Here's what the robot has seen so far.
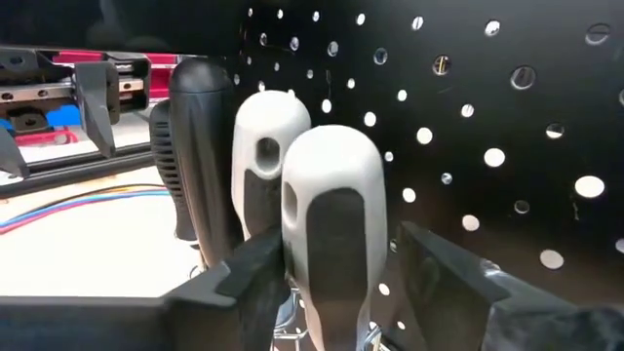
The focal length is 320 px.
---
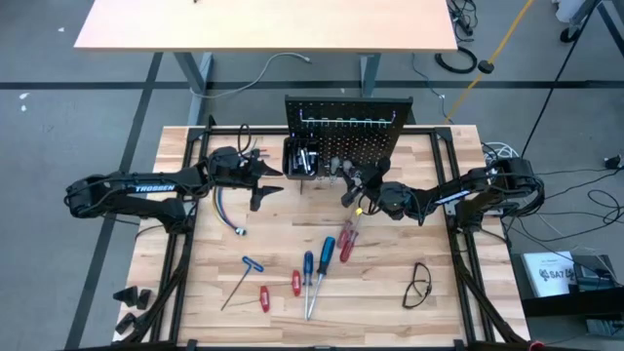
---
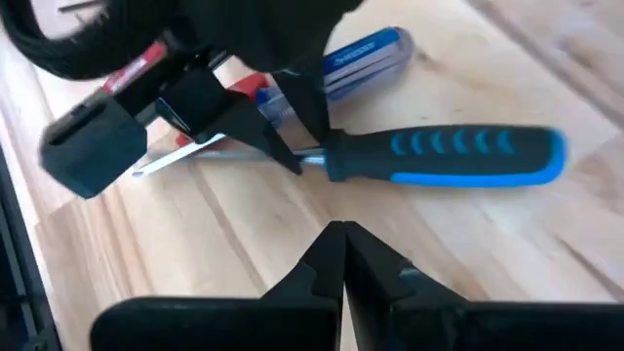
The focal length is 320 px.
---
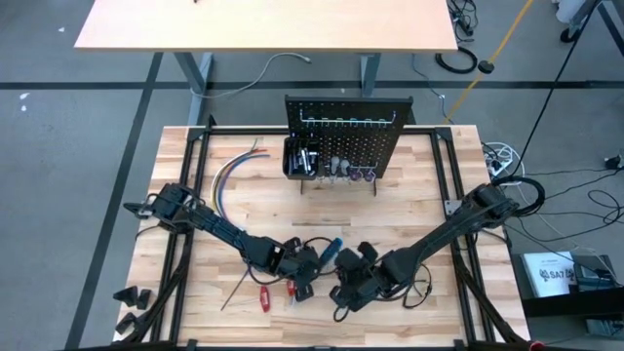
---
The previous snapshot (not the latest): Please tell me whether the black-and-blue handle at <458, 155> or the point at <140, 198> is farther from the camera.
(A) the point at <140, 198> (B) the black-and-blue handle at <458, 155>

A

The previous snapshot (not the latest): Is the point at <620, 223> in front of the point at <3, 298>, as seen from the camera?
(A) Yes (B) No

A

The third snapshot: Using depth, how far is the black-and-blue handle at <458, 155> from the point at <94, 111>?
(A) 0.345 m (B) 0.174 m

B

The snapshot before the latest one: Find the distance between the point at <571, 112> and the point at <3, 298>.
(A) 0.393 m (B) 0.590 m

A

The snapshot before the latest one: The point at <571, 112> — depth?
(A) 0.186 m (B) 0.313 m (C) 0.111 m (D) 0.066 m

A

